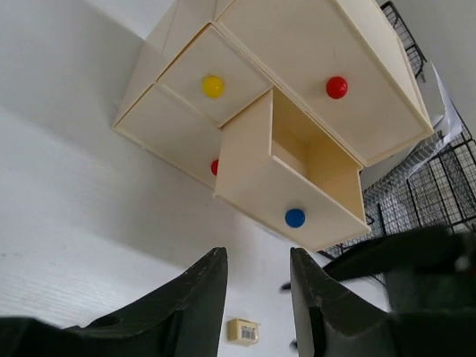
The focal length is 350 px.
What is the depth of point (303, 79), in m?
0.308
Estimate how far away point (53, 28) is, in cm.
35.0
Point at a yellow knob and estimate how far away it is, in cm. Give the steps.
Pixel: (212, 85)
Edge pixels: (213, 75), (213, 97)
Span in pixels = 97 - 75 = 22 px
Physical span ≈ 1.9 cm
Depth = focal length × physical span / span in pixels = 350 × 1.9 / 22 = 30.2 cm
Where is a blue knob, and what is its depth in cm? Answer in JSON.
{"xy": [294, 216], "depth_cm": 32.7}
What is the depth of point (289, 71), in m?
0.301
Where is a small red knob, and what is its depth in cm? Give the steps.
Pixel: (337, 86)
Edge pixels: (336, 76), (336, 98)
Span in pixels = 98 - 76 = 22 px
Physical span ≈ 1.9 cm
Depth = focal length × physical span / span in pixels = 350 × 1.9 / 22 = 30.2 cm
